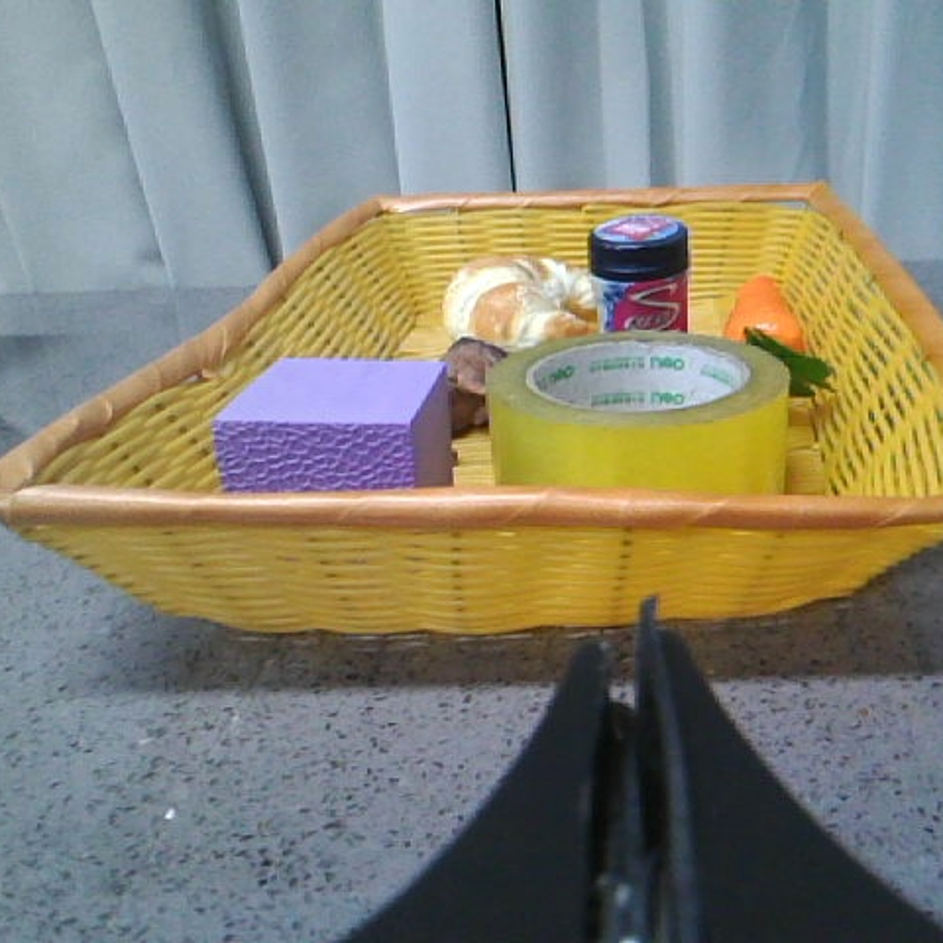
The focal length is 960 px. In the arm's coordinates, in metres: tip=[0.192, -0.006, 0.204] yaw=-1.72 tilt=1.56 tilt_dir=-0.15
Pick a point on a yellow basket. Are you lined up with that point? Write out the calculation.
Yellow basket: at (293, 560)
Where the gripper would land, going straight down: below the picture
Offset right in the picture: about -0.099 m
Offset up in the picture: about 0.148 m
Picture right, in the arm's axes = (cos(yaw), sin(yaw)) = (cos(-1.72), sin(-1.72)) = (-0.149, -0.989)
Picture up, in the arm's axes = (-sin(yaw), cos(yaw)) = (0.989, -0.149)
Move = offset right * picture right + offset up * picture up = -0.099 * (-0.149, -0.989) + 0.148 * (0.989, -0.149) = (0.161, 0.076) m
New position = tip + move = (0.192, -0.006) + (0.161, 0.076) = (0.353, 0.070) m
Distance to move = sqrt(0.161^2 + 0.076^2) = 0.178 m
Lined up (within 0.02 m)? 0.178 >= 0.02, so no
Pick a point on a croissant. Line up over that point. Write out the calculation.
Croissant: at (511, 303)
Where the gripper would land, going straight down: below the picture
Offset right in the picture: about -0.060 m
Offset up in the picture: about 0.382 m
Picture right, in the arm's axes = (cos(yaw), sin(yaw)) = (cos(-1.72), sin(-1.72)) = (-0.149, -0.989)
Picture up, in the arm's axes = (-sin(yaw), cos(yaw)) = (0.989, -0.149)
Move = offset right * picture right + offset up * picture up = -0.060 * (-0.149, -0.989) + 0.382 * (0.989, -0.149) = (0.387, 0.002) m
New position = tip + move = (0.192, -0.006) + (0.387, 0.002) = (0.579, -0.004) m
Distance to move = sqrt(0.387^2 + 0.002^2) = 0.387 m
Lined up before the move (within 0.02 m)? 0.387 >= 0.02, so no
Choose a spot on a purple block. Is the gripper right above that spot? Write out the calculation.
Purple block: at (315, 423)
Where the gripper would land, going straight down: below the picture
Offset right in the picture: about -0.097 m
Offset up in the picture: about 0.183 m
Picture right, in the arm's axes = (cos(yaw), sin(yaw)) = (cos(-1.72), sin(-1.72)) = (-0.149, -0.989)
Picture up, in the arm's axes = (-sin(yaw), cos(yaw)) = (0.989, -0.149)
Move = offset right * picture right + offset up * picture up = -0.097 * (-0.149, -0.989) + 0.183 * (0.989, -0.149) = (0.195, 0.069) m
New position = tip + move = (0.192, -0.006) + (0.195, 0.069) = (0.387, 0.063) m
Distance to move = sqrt(0.195^2 + 0.069^2) = 0.207 m
Lined up (within 0.02 m)? 0.207 >= 0.02, so no
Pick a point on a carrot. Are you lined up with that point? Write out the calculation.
Carrot: at (761, 305)
Where the gripper would land, going straight down: below the picture
Offset right in the picture: about 0.063 m
Offset up in the picture: about 0.365 m
Picture right, in the arm's axes = (cos(yaw), sin(yaw)) = (cos(-1.72), sin(-1.72)) = (-0.149, -0.989)
Picture up, in the arm's axes = (-sin(yaw), cos(yaw)) = (0.989, -0.149)
Move = offset right * picture right + offset up * picture up = 0.063 * (-0.149, -0.989) + 0.365 * (0.989, -0.149) = (0.352, -0.117) m
New position = tip + move = (0.192, -0.006) + (0.352, -0.117) = (0.544, -0.123) m
Distance to move = sqrt(0.352^2 + (-0.117)^2) = 0.371 m
Lined up (within 0.02 m)? 0.371 >= 0.02, so no
